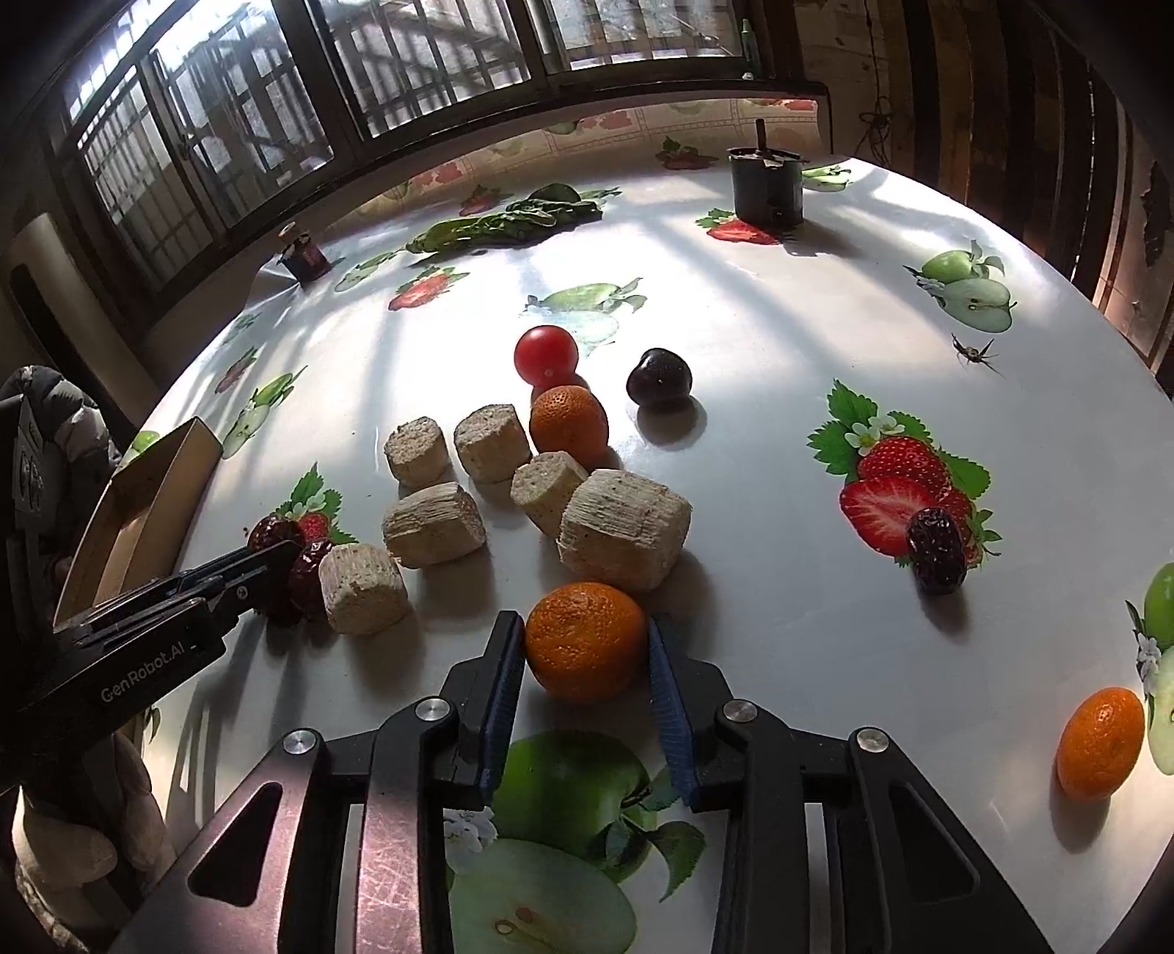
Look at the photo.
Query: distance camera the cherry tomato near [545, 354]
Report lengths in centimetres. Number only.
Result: 18.0
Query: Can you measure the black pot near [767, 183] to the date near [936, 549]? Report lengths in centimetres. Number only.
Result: 28.0
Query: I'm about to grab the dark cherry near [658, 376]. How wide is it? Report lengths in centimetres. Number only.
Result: 2.1
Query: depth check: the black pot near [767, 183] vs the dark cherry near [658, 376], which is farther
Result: black pot
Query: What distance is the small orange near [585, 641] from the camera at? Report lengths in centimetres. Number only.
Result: 10.2
